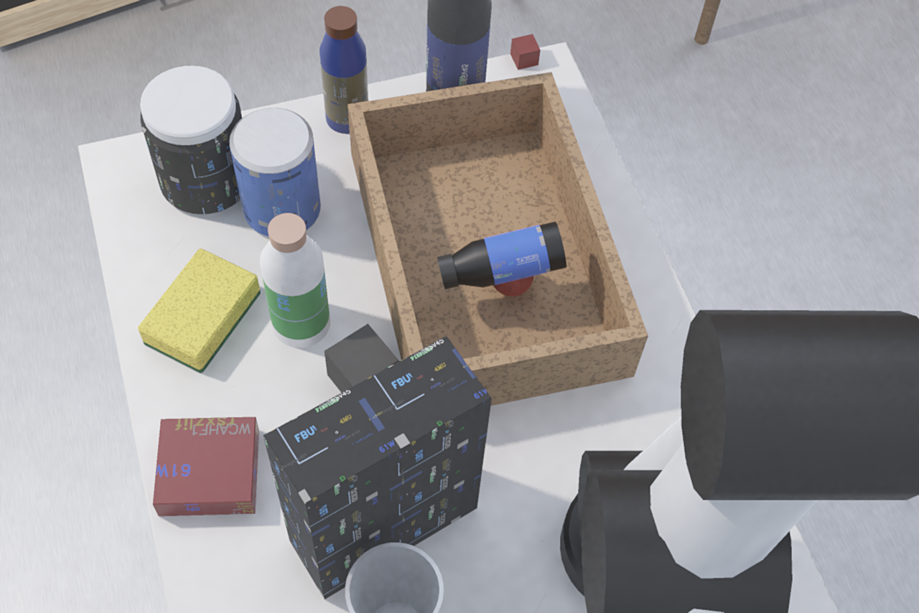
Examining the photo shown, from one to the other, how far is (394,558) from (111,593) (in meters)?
0.998

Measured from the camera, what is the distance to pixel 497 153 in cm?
119.3

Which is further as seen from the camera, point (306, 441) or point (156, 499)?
point (156, 499)

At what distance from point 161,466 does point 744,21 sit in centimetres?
176.0

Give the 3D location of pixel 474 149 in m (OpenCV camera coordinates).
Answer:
(0.015, -0.157, 1.195)

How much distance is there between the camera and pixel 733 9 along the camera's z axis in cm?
239.6

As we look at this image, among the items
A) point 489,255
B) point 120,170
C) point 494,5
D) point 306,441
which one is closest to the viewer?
point 306,441

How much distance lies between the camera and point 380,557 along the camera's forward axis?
0.885 metres

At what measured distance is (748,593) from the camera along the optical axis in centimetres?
59.7

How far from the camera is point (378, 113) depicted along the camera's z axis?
3.701 ft

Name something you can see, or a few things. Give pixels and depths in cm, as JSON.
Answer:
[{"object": "bottle", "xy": [342, 67], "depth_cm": 111.9}, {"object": "sponge", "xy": [199, 310], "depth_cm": 105.7}]

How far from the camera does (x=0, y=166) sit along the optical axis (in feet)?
6.997

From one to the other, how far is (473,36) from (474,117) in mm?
87

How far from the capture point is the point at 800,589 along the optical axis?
0.977m

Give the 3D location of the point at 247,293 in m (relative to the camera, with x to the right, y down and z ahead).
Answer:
(-0.190, -0.011, 1.073)

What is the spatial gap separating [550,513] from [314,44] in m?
1.515

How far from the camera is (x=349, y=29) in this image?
1.089m

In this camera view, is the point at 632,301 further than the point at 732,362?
Yes
